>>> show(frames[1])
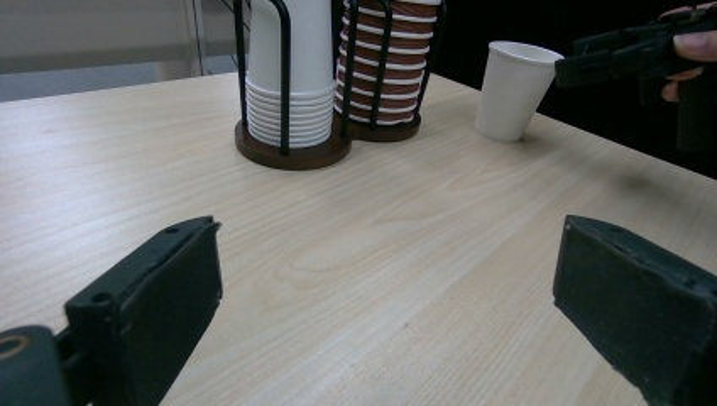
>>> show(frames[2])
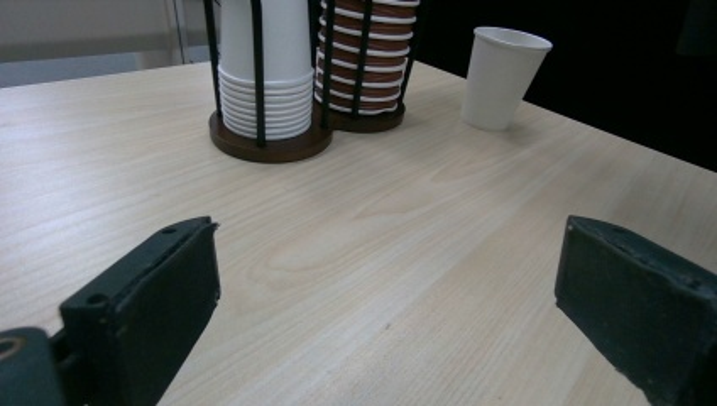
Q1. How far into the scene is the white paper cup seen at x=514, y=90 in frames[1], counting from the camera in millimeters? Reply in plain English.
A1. It's 366 mm away.

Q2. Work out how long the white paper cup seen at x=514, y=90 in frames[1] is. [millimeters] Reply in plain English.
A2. Around 106 mm, longest side.

